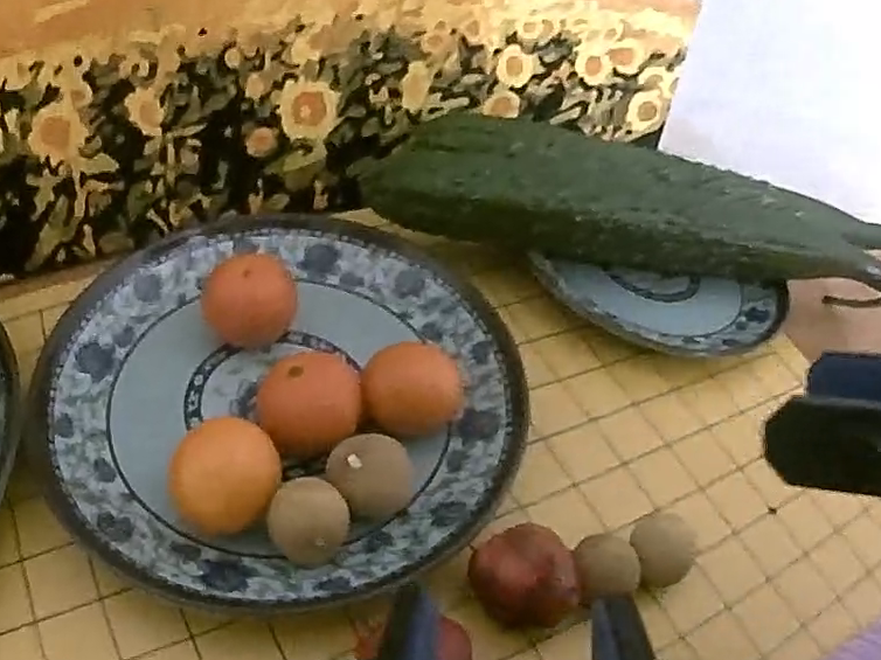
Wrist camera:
Q: Of right or left, which half of the picture contains the smaller blue plate near (x=667, y=313)?
A: Right
Q: If this photo were mirrored side-to-side, on which side of centre would the smaller blue plate near (x=667, y=313) be: right or left?
A: Left
